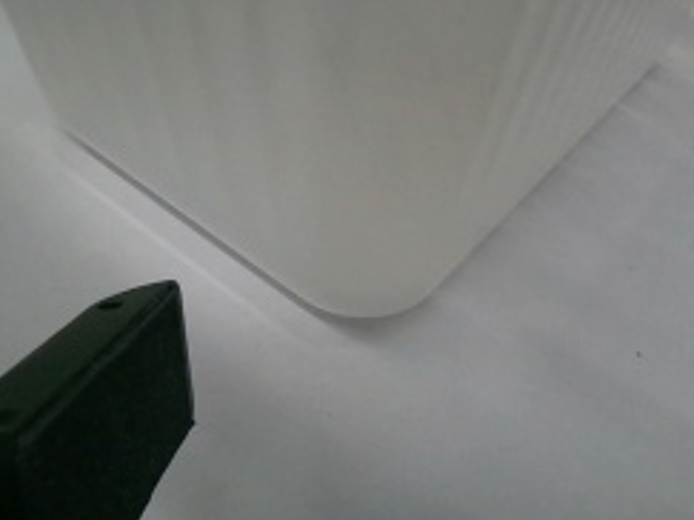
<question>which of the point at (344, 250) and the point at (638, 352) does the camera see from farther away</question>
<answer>The point at (638, 352) lies farther out.</answer>
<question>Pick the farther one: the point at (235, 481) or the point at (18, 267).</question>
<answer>The point at (18, 267) is the more distant one.</answer>
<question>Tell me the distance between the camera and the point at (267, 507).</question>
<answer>I'd estimate 5.0 inches.</answer>
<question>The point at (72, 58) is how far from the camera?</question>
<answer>Its depth is about 6.2 inches.</answer>
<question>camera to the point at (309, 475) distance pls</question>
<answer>Close to 5.2 inches.</answer>
